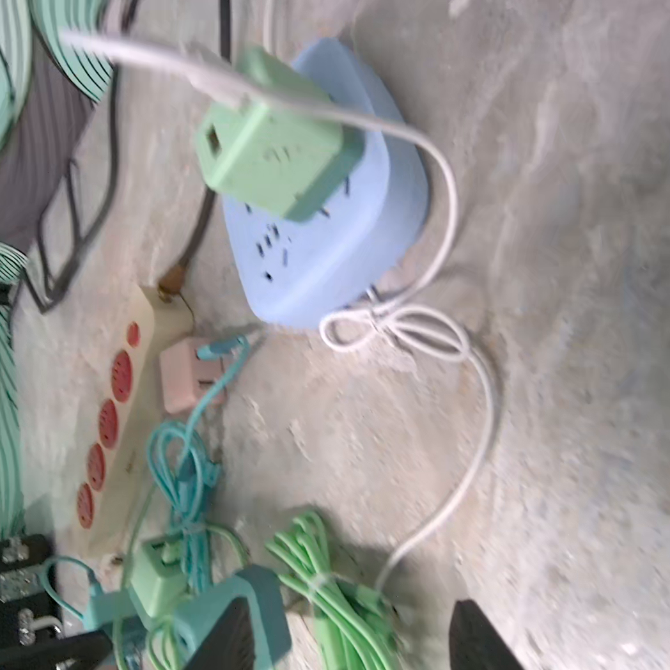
how far do my fingers have to go to hit the green charger seen at 276,158, each way
(in cm) 2.5 centimeters to the left, 8.5 centimeters up and 10.6 centimeters forward.
